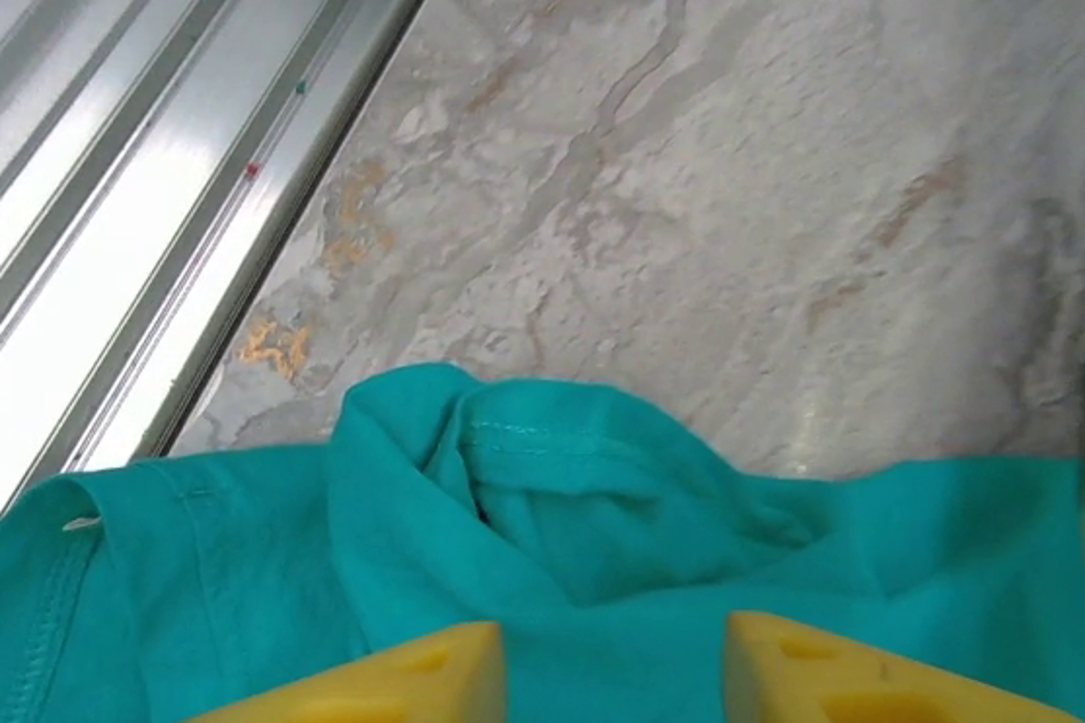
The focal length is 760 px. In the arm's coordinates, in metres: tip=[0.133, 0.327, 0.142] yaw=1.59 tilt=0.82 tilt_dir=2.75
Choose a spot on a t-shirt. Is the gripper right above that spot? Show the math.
T-shirt: at (156, 591)
Where the gripper would land: (429, 627)
Gap right in the image ≈ -0.063 m
Gap up in the image ≈ 0.009 m
Image right, in the arm's axes = (cos(yaw), sin(yaw)) = (cos(1.59), sin(1.59)) = (-0.019, 1.000)
Image up, in the arm's axes = (-sin(yaw), cos(yaw)) = (-1.000, -0.019)
Move = gap right × image right + gap up × image up = -0.063 × (-0.019, 1.000) + 0.009 × (-1.000, -0.019) = (-0.008, -0.063) m
Target = tip + move = (0.133, 0.327) + (-0.008, -0.063) = (0.125, 0.264) m
Distance to move = √((-0.008)² + (-0.063)²) = 0.064 m
Lined up (within 0.02 m)? 0.064 ≥ 0.02, so no
